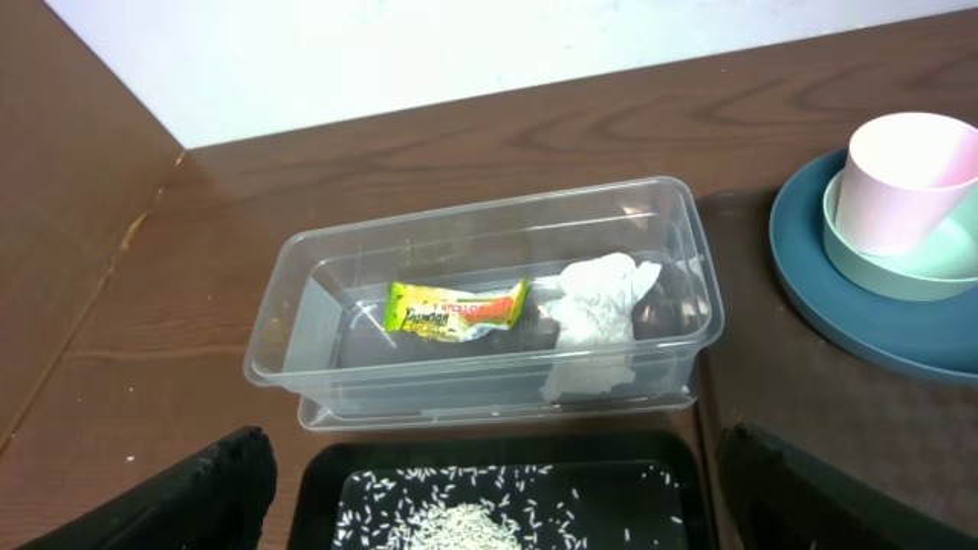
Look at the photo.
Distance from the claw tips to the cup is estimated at 39.4cm.
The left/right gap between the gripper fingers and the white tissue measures 8.8cm to the right.
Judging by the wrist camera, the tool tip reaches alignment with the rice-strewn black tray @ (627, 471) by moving down.
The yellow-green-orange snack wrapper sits 33.0cm from the gripper's fingertips.
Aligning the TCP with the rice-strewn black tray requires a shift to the right.
